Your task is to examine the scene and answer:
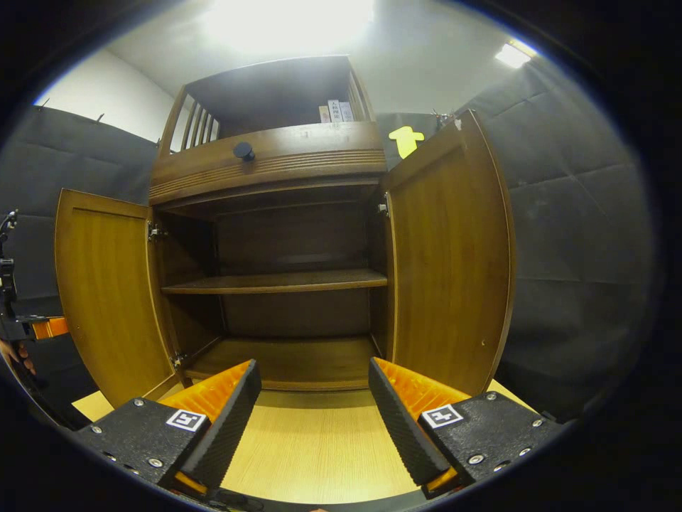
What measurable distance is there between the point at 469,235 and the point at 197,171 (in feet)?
1.722

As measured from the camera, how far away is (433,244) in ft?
0.939

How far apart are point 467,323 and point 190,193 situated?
55.5 cm

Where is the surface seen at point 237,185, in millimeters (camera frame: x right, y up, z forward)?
(-205, 164, 409)

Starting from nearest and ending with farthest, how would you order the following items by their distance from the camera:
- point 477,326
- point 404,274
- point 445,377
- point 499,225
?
point 499,225
point 477,326
point 445,377
point 404,274

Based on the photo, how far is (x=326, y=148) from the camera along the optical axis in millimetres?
419

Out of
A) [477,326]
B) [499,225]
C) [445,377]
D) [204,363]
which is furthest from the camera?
[204,363]

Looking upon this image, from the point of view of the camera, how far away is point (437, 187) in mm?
255

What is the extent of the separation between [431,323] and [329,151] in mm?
396

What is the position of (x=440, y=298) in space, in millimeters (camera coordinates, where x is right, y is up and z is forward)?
(131, -61, 275)

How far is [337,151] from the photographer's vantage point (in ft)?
1.376

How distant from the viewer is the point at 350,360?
592mm

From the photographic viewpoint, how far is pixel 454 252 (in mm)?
239

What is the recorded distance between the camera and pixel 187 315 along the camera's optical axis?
0.520 m

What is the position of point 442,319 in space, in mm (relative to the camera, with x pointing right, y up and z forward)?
(134, -91, 265)

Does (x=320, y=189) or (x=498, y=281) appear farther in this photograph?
(x=320, y=189)

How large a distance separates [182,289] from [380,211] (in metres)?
0.482

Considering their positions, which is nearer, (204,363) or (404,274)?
(404,274)

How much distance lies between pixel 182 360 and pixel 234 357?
0.174 m

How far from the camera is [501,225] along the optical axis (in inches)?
6.26

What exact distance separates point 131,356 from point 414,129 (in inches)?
65.13

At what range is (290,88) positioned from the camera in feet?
1.916

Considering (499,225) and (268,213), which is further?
(268,213)
